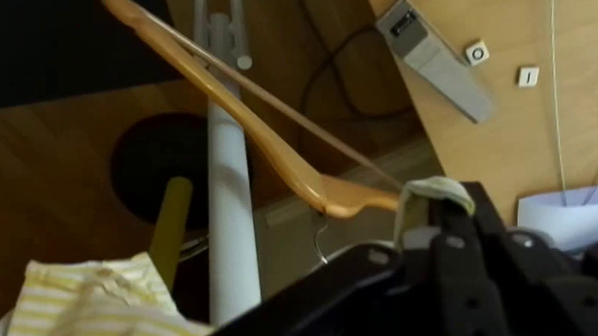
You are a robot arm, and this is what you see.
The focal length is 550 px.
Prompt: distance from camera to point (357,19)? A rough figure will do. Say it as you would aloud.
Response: one hundred twenty-six centimetres

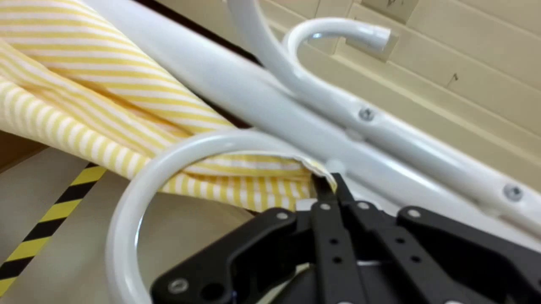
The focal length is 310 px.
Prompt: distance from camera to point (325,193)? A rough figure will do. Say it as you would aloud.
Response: fourteen centimetres

